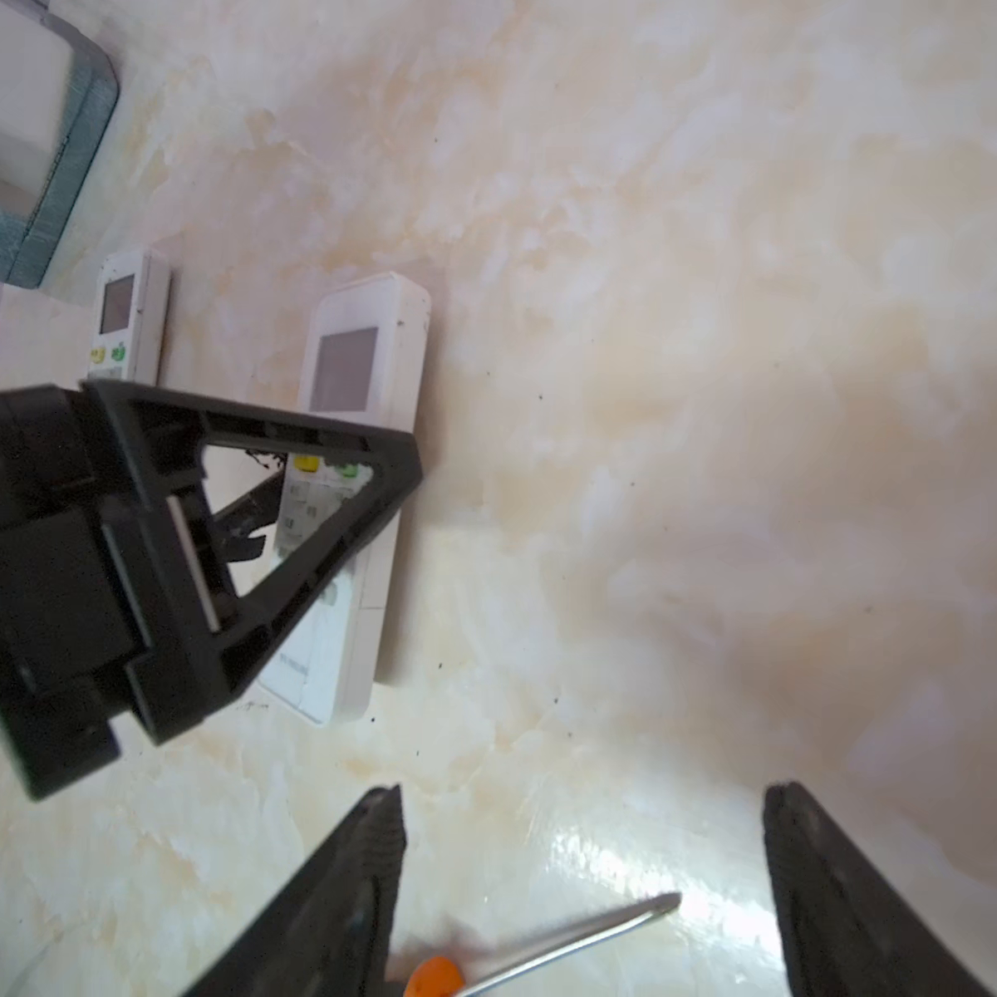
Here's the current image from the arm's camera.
Query: Spin the picture a full turn in its own plane. Which side of the remote control at (359,362) is the orange-and-black screwdriver at (562,941) on then, right or left?
Result: right
Query: Excluding the object nearer the left edge of the view, which one remains, the orange-and-black screwdriver at (562,941) or the remote control at (359,362)?
Result: the orange-and-black screwdriver
